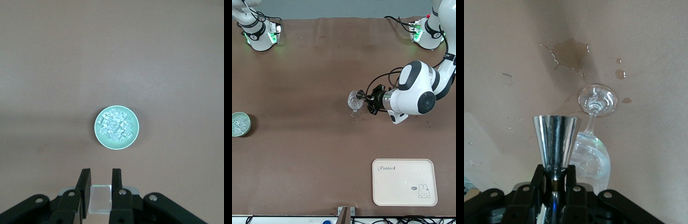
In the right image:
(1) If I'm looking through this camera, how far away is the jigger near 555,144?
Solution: 13.1 cm.
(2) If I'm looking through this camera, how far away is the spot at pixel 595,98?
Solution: 32.2 cm.
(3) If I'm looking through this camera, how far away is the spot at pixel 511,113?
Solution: 40.8 cm.
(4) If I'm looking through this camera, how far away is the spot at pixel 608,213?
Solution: 10.4 cm.
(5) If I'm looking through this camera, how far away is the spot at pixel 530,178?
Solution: 58.5 cm.
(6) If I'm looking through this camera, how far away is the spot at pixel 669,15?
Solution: 22.3 cm.
